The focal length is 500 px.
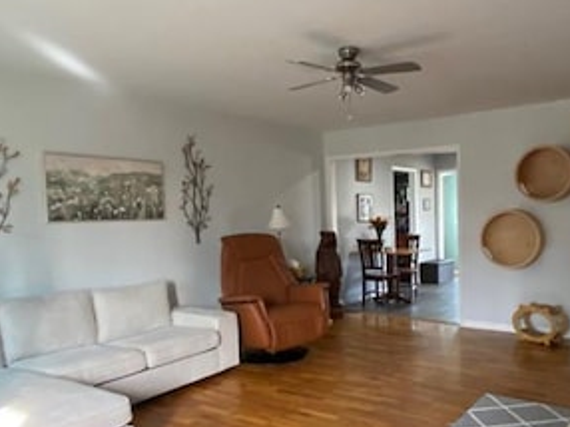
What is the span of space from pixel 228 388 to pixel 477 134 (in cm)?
362

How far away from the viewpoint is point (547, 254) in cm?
481

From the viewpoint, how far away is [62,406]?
2541 mm

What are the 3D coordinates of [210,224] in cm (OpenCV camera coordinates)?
(-71, 13, 524)

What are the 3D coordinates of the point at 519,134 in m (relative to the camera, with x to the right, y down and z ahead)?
(2.44, -0.80, 4.96)

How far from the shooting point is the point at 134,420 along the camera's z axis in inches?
134

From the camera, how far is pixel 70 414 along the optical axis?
249 cm

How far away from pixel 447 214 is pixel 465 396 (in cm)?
665

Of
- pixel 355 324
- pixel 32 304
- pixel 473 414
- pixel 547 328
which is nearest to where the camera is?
pixel 473 414

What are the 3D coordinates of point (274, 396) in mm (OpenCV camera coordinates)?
(-55, 1342, 3632)

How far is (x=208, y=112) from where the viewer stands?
17.2ft

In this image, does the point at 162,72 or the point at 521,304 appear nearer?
the point at 162,72

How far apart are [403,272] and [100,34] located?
16.5 feet

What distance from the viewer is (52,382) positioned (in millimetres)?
2836

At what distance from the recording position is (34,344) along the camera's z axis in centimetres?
354

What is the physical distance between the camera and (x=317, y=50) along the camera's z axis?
10.7ft

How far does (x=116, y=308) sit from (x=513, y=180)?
395 cm

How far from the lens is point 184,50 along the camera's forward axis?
11.0 feet

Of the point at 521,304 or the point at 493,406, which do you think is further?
the point at 521,304

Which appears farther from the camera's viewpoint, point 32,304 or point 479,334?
point 479,334

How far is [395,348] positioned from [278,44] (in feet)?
9.77

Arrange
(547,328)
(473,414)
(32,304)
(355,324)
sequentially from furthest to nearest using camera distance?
(355,324) → (547,328) → (32,304) → (473,414)

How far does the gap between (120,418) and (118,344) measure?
1.20 metres
